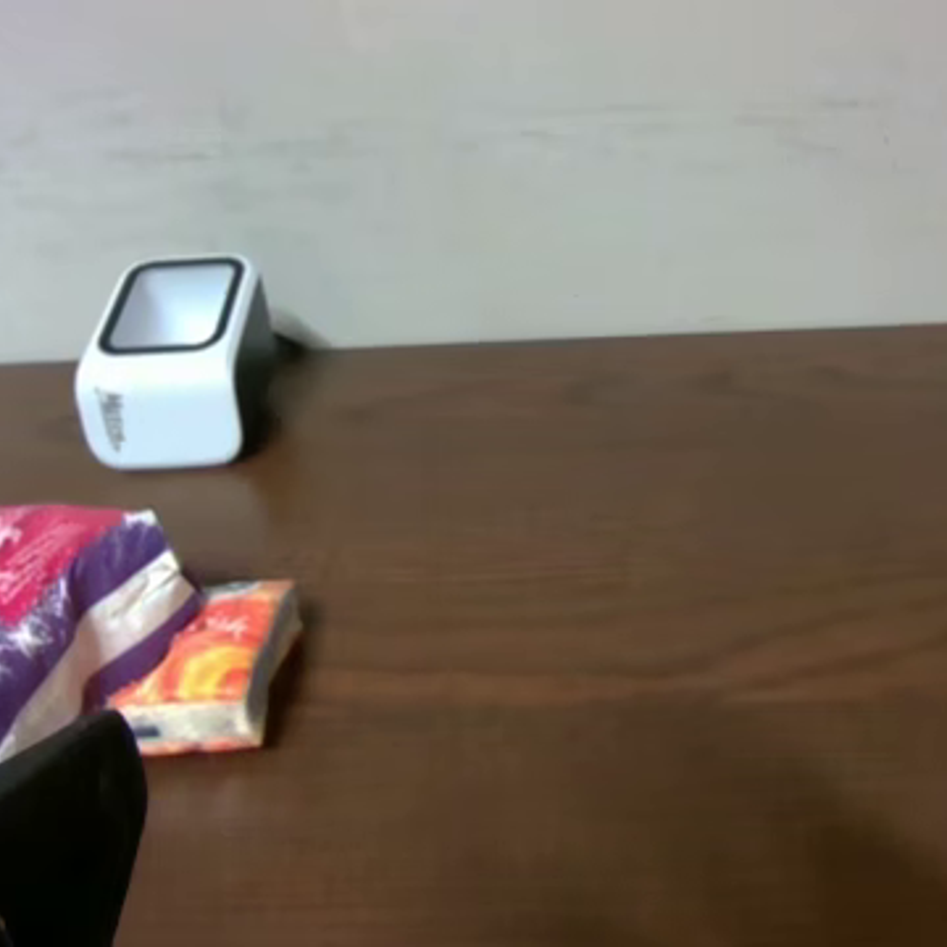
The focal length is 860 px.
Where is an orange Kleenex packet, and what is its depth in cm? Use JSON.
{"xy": [190, 708], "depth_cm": 28.9}
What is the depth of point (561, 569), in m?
0.387
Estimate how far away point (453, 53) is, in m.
0.515
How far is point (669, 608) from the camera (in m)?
0.360
